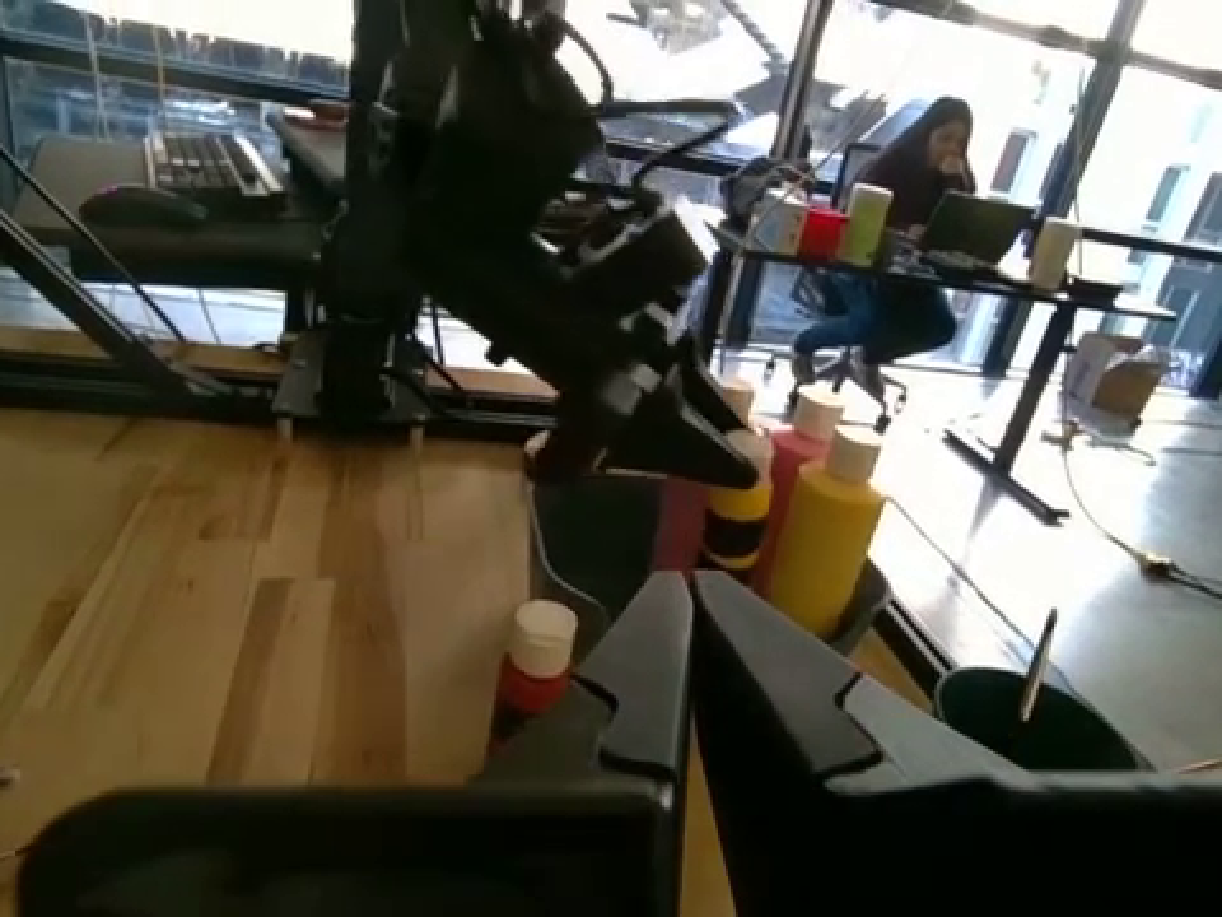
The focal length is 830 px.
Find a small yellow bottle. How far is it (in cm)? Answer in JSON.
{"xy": [836, 510], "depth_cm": 44.0}
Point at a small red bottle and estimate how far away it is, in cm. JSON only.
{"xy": [535, 671], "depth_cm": 35.3}
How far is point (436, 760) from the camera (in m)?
0.403
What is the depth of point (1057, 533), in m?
2.878
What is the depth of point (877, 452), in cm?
44.2
